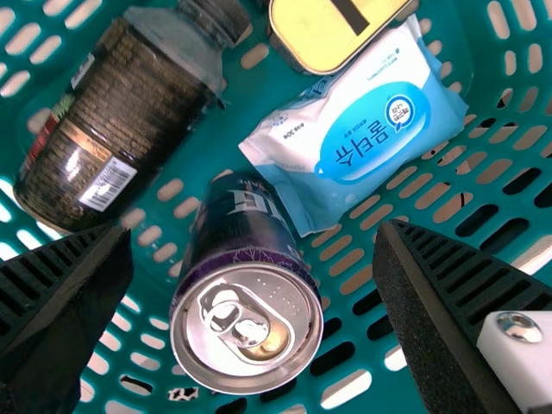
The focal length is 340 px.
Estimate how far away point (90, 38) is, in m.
0.208
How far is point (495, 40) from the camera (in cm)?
23.1
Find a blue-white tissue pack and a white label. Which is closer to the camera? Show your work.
Blue-white tissue pack: at (326, 148), depth ≈ 20.5 cm
White label: at (112, 180), depth ≈ 18.3 cm
Comparison: 18.3 < 20.5
Closer to the camera: white label
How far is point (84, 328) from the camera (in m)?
0.084
